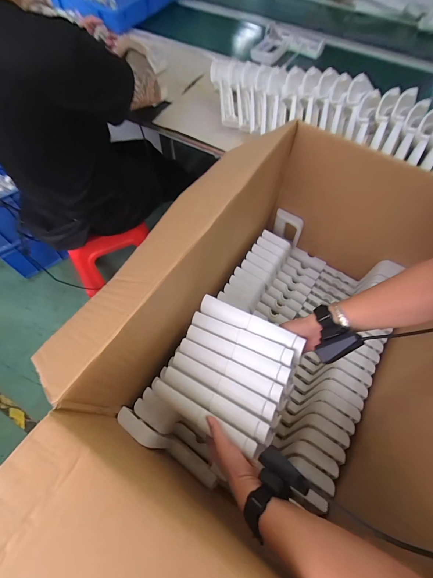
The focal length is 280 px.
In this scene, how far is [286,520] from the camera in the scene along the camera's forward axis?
1.062ft

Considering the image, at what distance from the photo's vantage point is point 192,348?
53.2 cm

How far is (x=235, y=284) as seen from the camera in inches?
28.02

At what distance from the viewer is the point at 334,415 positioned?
0.583 meters

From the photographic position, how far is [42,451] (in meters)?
0.305

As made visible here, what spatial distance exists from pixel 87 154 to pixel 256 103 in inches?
19.75

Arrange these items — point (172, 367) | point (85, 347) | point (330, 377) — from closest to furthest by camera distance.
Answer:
1. point (85, 347)
2. point (172, 367)
3. point (330, 377)

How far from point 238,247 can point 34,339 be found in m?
1.086

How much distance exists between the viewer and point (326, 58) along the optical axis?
1069mm

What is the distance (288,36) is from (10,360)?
1720 millimetres

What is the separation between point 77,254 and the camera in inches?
38.85

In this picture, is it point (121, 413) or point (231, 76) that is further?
point (231, 76)

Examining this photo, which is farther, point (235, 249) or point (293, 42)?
point (293, 42)

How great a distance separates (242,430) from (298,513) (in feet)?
0.427

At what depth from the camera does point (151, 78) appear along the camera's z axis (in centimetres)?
70.9

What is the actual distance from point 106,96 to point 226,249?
1.496ft

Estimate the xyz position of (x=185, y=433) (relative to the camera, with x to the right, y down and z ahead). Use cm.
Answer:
(-7.4, 33.8, 66.0)

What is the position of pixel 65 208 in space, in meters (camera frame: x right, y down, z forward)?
(-0.429, -0.227, 0.796)

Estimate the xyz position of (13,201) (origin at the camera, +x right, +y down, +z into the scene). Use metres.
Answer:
(-0.784, -0.338, 1.082)

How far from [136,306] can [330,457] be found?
1.557ft

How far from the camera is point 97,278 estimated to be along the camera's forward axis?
1064 millimetres

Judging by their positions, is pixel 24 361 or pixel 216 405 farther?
pixel 24 361

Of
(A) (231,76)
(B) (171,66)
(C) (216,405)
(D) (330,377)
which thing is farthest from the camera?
(B) (171,66)
